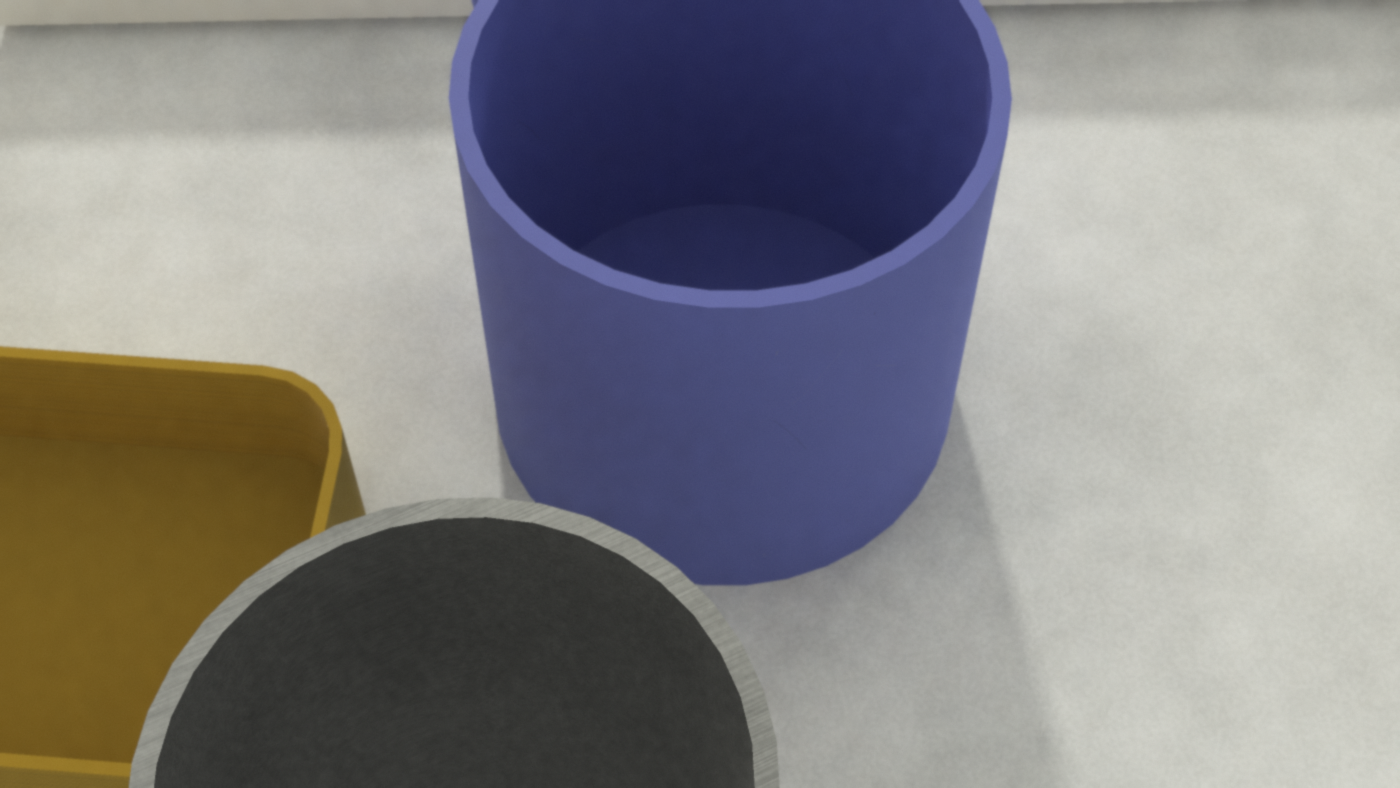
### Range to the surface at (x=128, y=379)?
I'd say 0.35 m.

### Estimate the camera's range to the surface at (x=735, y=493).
Looks like 0.32 m.

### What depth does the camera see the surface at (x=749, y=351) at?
It's 0.29 m away.

